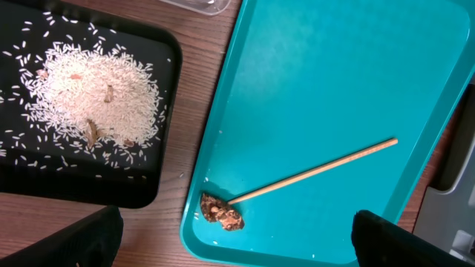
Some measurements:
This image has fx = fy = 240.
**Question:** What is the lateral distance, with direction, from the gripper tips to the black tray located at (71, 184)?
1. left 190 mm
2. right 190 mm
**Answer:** 1

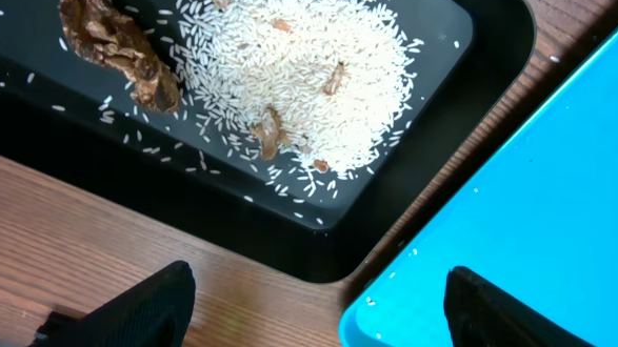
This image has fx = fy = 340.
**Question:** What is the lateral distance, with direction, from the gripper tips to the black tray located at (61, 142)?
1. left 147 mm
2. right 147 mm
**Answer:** 1

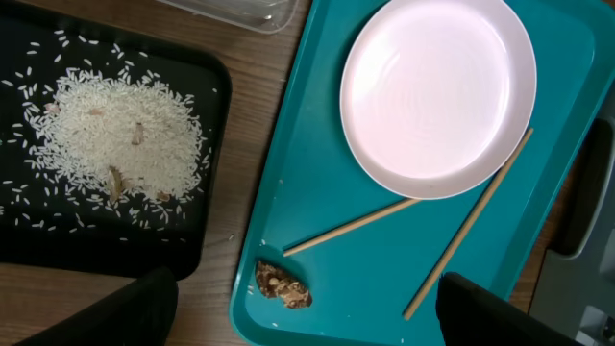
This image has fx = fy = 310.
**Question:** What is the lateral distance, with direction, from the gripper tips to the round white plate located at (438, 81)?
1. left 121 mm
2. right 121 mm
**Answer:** 2

